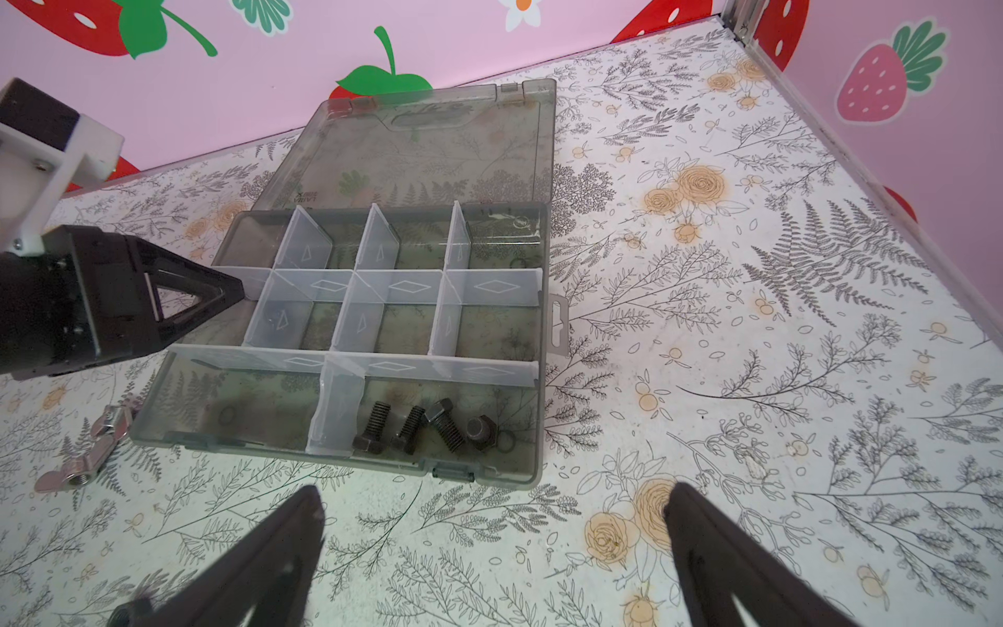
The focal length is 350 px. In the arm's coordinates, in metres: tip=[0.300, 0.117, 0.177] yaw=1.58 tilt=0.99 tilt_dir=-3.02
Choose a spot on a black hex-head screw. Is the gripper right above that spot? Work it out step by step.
Black hex-head screw: at (402, 442)
Where the gripper would land: (534, 512)
Error right in the image ≈ -0.090 m
Error up in the image ≈ 0.042 m
Image right, in the arm's axes = (cos(yaw), sin(yaw)) = (cos(1.58), sin(1.58)) = (-0.009, 1.000)
Image up, in the arm's axes = (-sin(yaw), cos(yaw)) = (-1.000, -0.009)
Move = error right × image right + error up × image up = -0.090 × (-0.009, 1.000) + 0.042 × (-1.000, -0.009) = (-0.041, -0.090) m
Target = tip + move = (0.300, 0.117) + (-0.041, -0.090) = (0.259, 0.027) m
Length of the move = √((-0.041)² + (-0.090)²) = 0.099 m
Lined up (within 0.02 m)? 0.099 ≥ 0.02, so no
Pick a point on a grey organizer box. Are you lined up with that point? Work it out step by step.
Grey organizer box: at (377, 312)
Where the gripper would land: (534, 512)
Error right in the image ≈ -0.127 m
Error up in the image ≈ 0.146 m
Image right, in the arm's axes = (cos(yaw), sin(yaw)) = (cos(1.58), sin(1.58)) = (-0.009, 1.000)
Image up, in the arm's axes = (-sin(yaw), cos(yaw)) = (-1.000, -0.009)
Move = error right × image right + error up × image up = -0.127 × (-0.009, 1.000) + 0.146 × (-1.000, -0.009) = (-0.145, -0.128) m
Target = tip + move = (0.300, 0.117) + (-0.145, -0.128) = (0.155, -0.011) m
Length of the move = √((-0.145)² + (-0.128)²) = 0.193 m
Lined up (within 0.02 m)? 0.193 ≥ 0.02, so no
